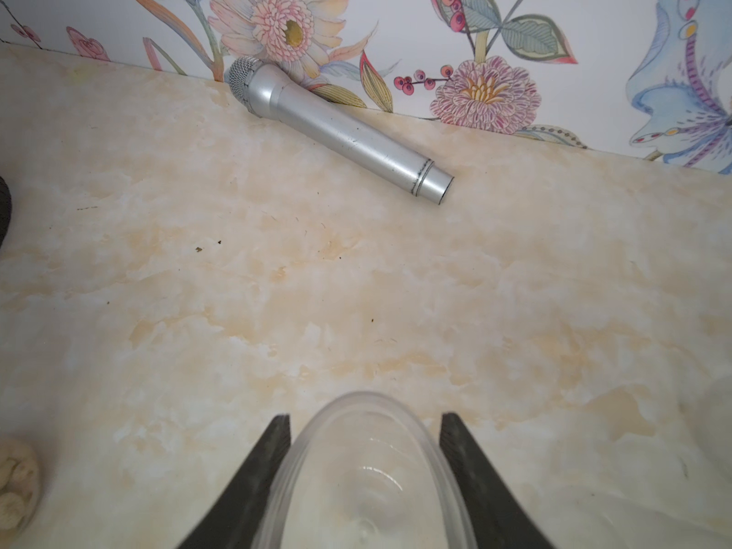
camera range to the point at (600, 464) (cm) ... 20
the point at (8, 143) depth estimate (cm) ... 32
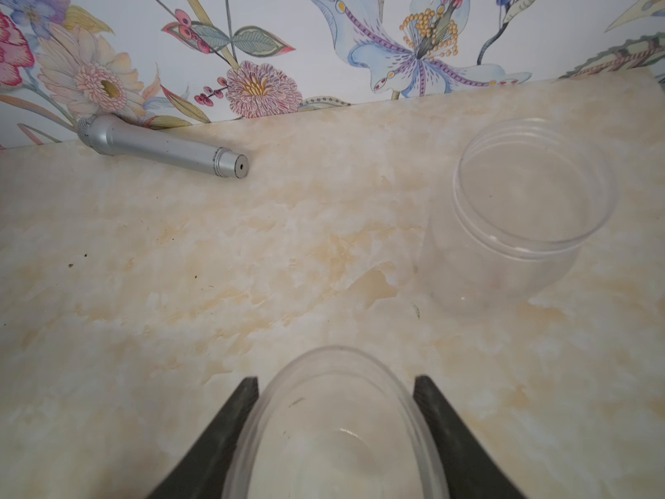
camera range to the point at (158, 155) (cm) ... 33
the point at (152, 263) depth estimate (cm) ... 29
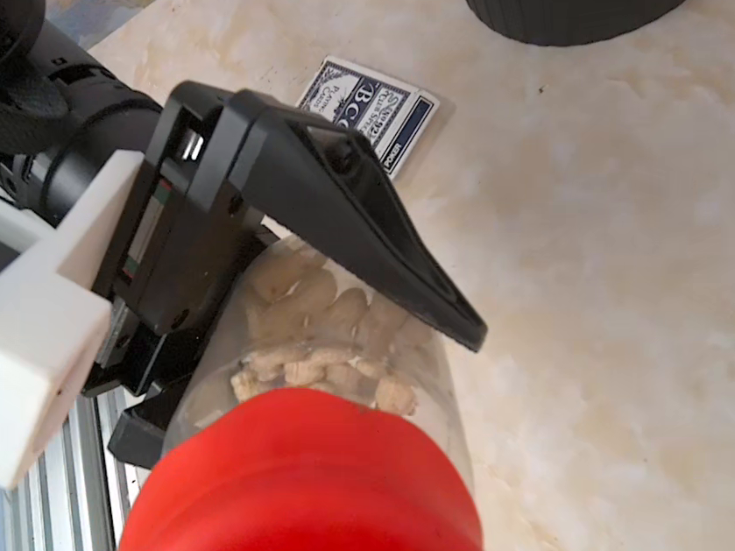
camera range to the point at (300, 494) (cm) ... 8
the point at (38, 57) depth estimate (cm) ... 18
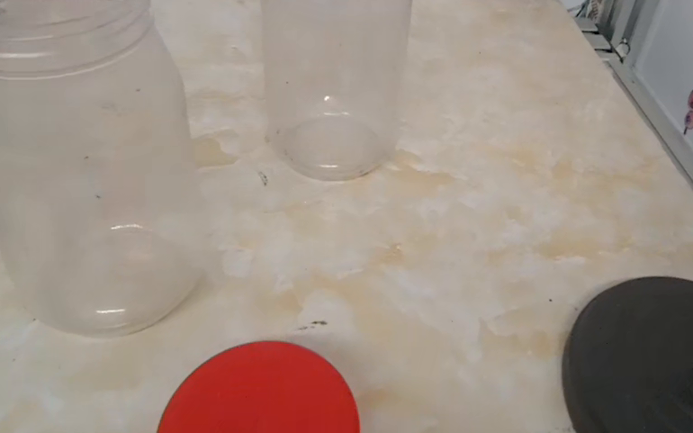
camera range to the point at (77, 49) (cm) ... 19
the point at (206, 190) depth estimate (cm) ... 32
